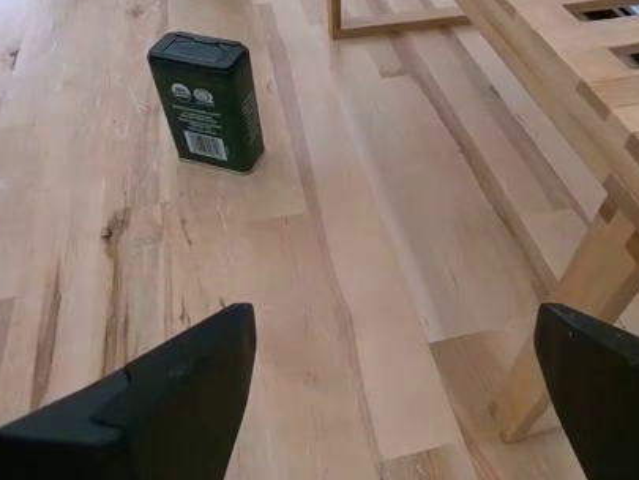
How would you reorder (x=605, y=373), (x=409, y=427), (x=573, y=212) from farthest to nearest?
(x=573, y=212), (x=409, y=427), (x=605, y=373)

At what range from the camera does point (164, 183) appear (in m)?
0.362

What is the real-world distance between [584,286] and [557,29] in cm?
7.8

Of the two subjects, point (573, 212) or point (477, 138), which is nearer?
point (573, 212)

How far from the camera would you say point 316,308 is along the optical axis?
28.9 centimetres

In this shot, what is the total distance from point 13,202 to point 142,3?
28.6 cm

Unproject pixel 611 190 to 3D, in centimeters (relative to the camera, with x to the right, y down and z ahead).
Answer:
(7.5, -1.3, 12.7)

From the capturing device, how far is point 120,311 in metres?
0.294

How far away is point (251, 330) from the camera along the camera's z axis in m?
0.101

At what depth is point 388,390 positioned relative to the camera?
0.257 meters

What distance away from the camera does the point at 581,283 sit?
0.490 ft

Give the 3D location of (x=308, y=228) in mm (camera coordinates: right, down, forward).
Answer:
(-6, -7, 327)

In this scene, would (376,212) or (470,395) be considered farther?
(376,212)

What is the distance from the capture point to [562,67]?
0.140 m

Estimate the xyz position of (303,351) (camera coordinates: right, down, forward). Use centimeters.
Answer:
(-0.8, 5.9, 27.2)

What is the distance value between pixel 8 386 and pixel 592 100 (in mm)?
286

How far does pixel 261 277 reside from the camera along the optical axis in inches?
12.00

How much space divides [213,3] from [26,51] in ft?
0.598

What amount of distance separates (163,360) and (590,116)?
0.119m

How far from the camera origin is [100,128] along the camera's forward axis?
0.407 meters

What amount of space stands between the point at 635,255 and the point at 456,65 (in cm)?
35.2

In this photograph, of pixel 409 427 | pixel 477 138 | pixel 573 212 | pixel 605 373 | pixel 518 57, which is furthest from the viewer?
pixel 477 138

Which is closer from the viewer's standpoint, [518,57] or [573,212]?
[518,57]
